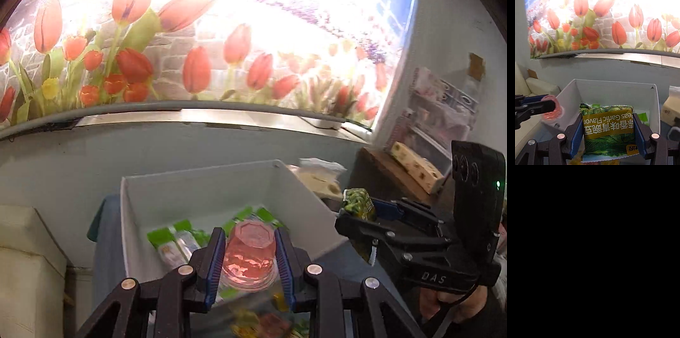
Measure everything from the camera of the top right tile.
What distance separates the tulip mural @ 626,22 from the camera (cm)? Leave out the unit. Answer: 35.1
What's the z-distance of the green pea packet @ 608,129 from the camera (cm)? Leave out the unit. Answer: 9.9
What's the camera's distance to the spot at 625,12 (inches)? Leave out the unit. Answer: 12.9
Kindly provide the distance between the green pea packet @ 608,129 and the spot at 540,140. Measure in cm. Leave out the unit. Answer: 34.6
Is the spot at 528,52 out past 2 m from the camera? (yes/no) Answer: No.
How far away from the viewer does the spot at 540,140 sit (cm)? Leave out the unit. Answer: 30.5
